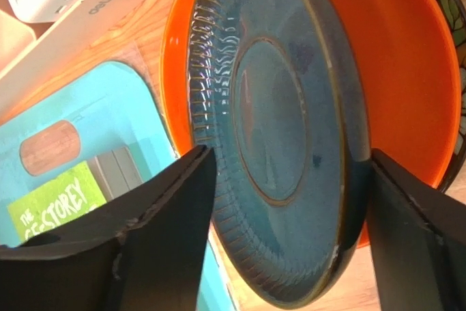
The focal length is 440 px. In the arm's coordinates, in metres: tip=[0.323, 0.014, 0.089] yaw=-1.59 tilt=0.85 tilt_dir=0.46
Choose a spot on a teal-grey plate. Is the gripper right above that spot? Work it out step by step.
Teal-grey plate: at (275, 98)
Spot straight below the gripper: (283, 157)
Gap right in the image: about -0.004 m
Gap up in the image: about 0.019 m
Image right, in the arm's axes = (cos(yaw), sin(yaw)) = (cos(-1.59), sin(-1.59)) = (-0.019, -1.000)
Image up, in the arm's axes = (-sin(yaw), cos(yaw)) = (1.000, -0.019)
Move = gap right * image right + gap up * image up = -0.004 * (-0.019, -1.000) + 0.019 * (1.000, -0.019) = (0.019, 0.004) m
Target = tip + move = (0.323, 0.014) + (0.019, 0.004) = (0.342, 0.018) m
Length of the move = sqrt(0.019^2 + 0.004^2) = 0.019 m
Lined up (within 0.02 m)? 0.019 < 0.02, so yes
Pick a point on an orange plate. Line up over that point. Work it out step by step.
Orange plate: at (408, 67)
Spot straight below the gripper: (283, 157)
Gap right in the image: about 0.034 m
Gap up in the image: about 0.030 m
Image right, in the arm's axes = (cos(yaw), sin(yaw)) = (cos(-1.59), sin(-1.59)) = (-0.019, -1.000)
Image up, in the arm's axes = (-sin(yaw), cos(yaw)) = (1.000, -0.019)
Move = gap right * image right + gap up * image up = 0.034 * (-0.019, -1.000) + 0.030 * (1.000, -0.019) = (0.029, -0.035) m
Target = tip + move = (0.323, 0.014) + (0.029, -0.035) = (0.352, -0.021) m
Length of the move = sqrt(0.029^2 + (-0.035)^2) = 0.045 m
Already lined up (within 0.02 m)? 0.045 >= 0.02, so no
